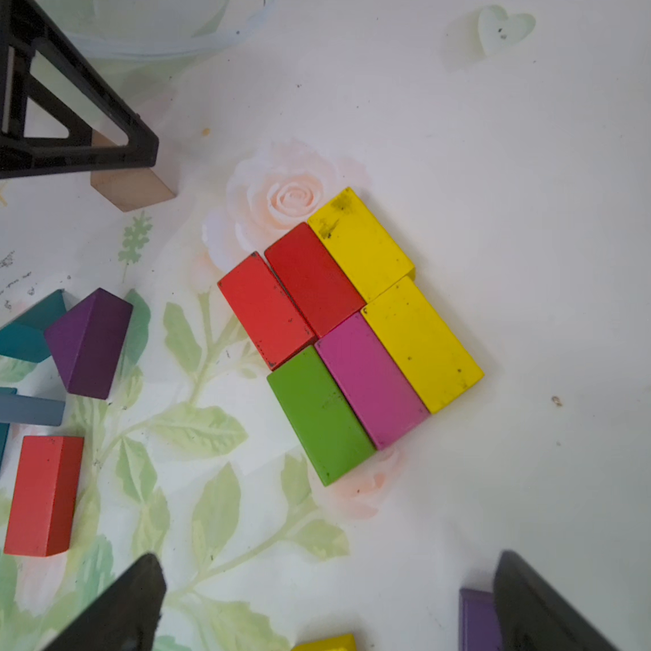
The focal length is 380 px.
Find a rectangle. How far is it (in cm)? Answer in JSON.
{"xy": [327, 428], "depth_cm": 18.8}
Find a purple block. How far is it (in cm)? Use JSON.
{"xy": [388, 407], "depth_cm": 18.4}
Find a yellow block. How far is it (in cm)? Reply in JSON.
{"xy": [441, 371], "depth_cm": 18.2}
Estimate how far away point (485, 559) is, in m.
0.175
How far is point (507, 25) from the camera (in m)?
0.234
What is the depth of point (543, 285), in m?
0.196
